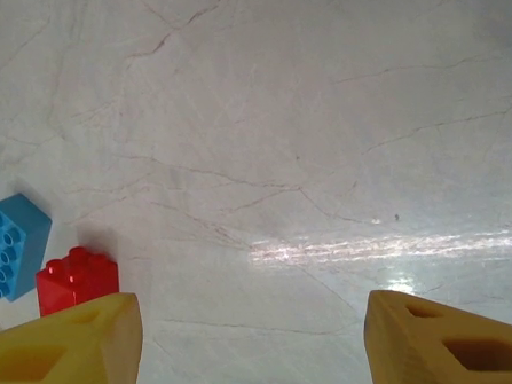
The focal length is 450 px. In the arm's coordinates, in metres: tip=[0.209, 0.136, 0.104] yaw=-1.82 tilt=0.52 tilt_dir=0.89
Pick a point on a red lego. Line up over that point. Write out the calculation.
Red lego: at (76, 279)
Spot straight below the gripper: (364, 182)
Gap right in the picture ≈ -0.144 m
Gap up in the picture ≈ -0.069 m
Picture right, in the arm's axes = (cos(yaw), sin(yaw)) = (cos(-1.82), sin(-1.82)) = (-0.247, -0.969)
Picture up, in the arm's axes = (-sin(yaw), cos(yaw)) = (0.969, -0.247)
Move = gap right * picture right + gap up * picture up = -0.144 * (-0.247, -0.969) + (-0.069) * (0.969, -0.247) = (-0.031, 0.157) m
Target = tip + move = (0.209, 0.136) + (-0.031, 0.157) = (0.178, 0.293) m
Length of the move = sqrt((-0.031)^2 + 0.157^2) = 0.160 m
Lined up before the move (within 0.02 m)? 0.160 >= 0.02, so no
